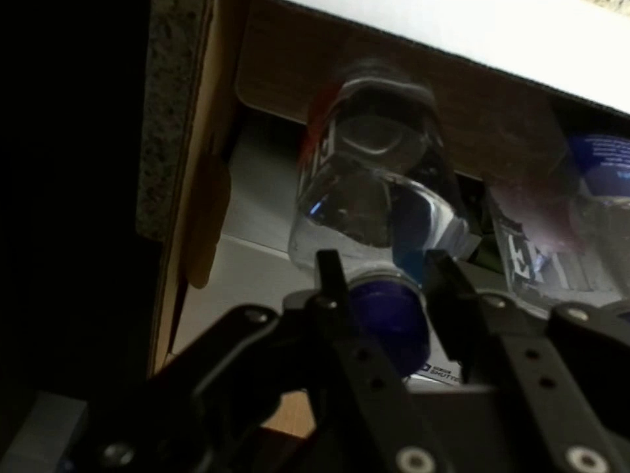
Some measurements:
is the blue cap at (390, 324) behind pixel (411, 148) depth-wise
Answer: no
